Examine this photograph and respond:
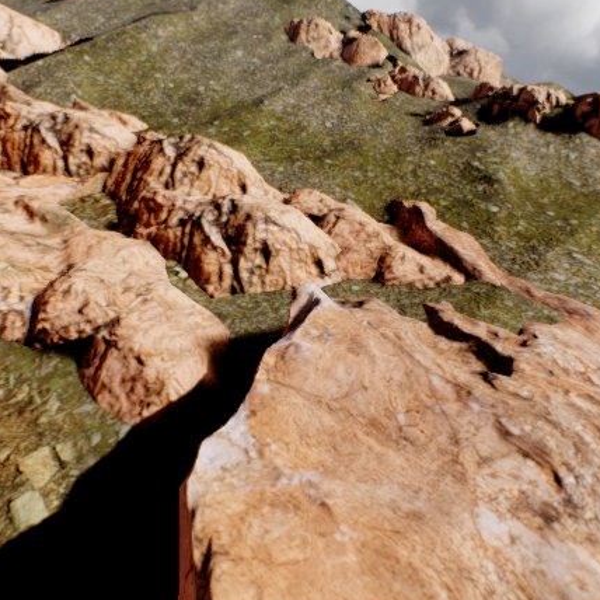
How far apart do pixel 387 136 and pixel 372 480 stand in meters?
62.9

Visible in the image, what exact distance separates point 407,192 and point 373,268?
757 inches

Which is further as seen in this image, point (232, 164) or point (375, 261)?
point (232, 164)

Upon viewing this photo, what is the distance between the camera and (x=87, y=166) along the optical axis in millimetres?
55343

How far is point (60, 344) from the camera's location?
30728 millimetres

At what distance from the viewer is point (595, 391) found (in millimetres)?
21692

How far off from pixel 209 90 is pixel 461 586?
83.4m

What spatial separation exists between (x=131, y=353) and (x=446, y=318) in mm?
21550

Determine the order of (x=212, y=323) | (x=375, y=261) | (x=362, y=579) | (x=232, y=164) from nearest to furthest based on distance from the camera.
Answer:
(x=362, y=579) → (x=212, y=323) → (x=375, y=261) → (x=232, y=164)

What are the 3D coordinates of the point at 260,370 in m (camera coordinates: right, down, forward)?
(-1.80, 3.29, 21.61)

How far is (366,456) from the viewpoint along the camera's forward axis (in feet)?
58.8

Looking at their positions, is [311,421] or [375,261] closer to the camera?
[311,421]

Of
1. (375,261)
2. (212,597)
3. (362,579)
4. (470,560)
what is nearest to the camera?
(212,597)

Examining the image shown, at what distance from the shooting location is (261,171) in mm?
58194

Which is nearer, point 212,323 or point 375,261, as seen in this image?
point 212,323

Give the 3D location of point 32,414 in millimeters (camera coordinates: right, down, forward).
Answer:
(-15300, 6511, 27683)

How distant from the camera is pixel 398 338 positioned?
24368 millimetres

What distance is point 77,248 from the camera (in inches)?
1541

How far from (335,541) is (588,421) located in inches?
529

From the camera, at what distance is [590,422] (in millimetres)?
19466

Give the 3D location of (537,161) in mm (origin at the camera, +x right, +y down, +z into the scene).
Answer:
(33827, -19665, 60223)

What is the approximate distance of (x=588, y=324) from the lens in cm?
3351

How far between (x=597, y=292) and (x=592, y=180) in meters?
27.2
